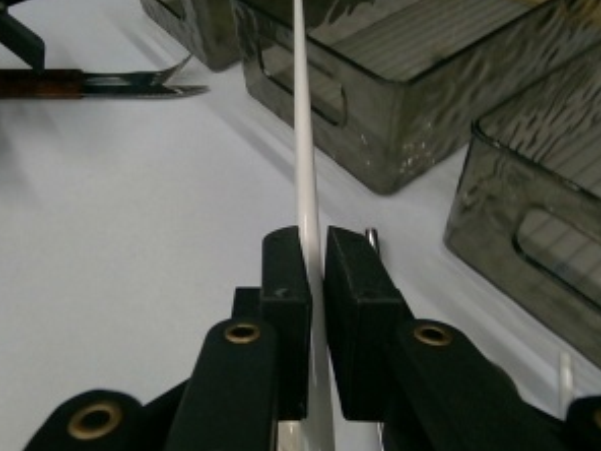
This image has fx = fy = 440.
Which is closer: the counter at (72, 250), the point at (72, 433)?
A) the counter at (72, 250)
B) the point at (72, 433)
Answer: B)
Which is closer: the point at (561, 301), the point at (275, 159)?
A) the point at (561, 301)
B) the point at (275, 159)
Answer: A)
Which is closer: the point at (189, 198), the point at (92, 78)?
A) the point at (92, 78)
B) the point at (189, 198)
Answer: B)
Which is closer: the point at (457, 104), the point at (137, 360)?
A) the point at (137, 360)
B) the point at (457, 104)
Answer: A)
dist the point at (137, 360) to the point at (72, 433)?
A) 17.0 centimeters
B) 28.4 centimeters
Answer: A)
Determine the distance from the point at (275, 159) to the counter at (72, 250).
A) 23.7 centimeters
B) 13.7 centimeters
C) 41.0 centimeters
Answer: B)
